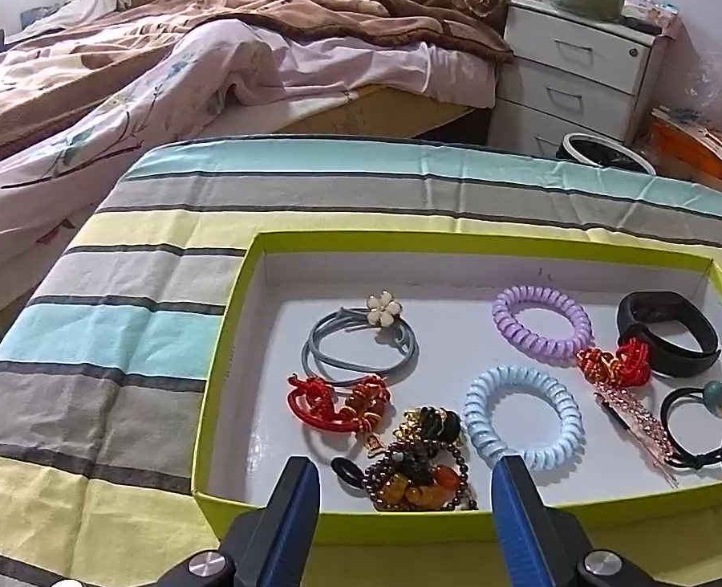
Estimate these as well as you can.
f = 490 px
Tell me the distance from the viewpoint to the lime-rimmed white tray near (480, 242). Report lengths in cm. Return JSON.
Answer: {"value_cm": 25.8}
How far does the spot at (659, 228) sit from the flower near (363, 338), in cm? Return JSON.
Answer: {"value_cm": 26.8}
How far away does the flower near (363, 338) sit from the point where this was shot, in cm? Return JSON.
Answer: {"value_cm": 23.8}
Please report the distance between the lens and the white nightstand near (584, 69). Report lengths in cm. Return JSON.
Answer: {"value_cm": 107.8}
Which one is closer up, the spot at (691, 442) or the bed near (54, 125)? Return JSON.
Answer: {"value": "spot at (691, 442)"}
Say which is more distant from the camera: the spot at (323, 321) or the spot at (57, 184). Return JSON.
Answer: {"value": "spot at (57, 184)"}
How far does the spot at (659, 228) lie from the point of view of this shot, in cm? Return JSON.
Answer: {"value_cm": 34.0}
